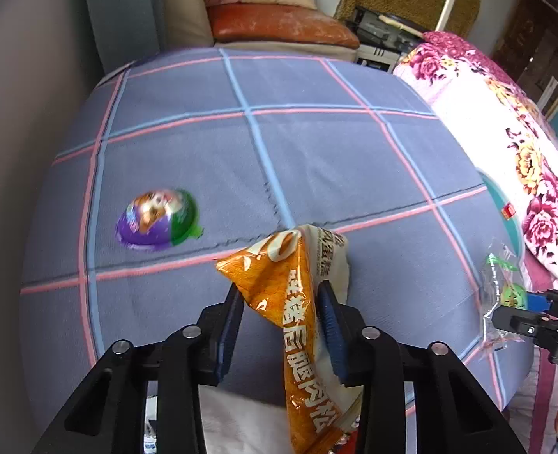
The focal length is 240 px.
> What is the depth value of the orange cushion seen at (281, 26)?
69.0 centimeters
> Work out how far pixel (468, 151) is from the camera's viewpoint.
44.8 centimeters
> Can you tell how far the checked cloth seen at (286, 151) is from the camera?
22.3 centimeters
> Which one is closer up, pixel (398, 193) or pixel (285, 214)?
pixel (285, 214)
> Which is nearer to the camera, would you say: pixel (78, 210) or pixel (126, 316)?
pixel (126, 316)
> What is the direct line distance between the orange cushion seen at (281, 26) and the checked cloth seen at (286, 151)?
84.6 centimeters
> What depth would a depth sensor at the camera report for pixel (383, 157)?
24.3 centimeters
> What's the range from the camera to pixel (216, 256)?
16.8 centimeters
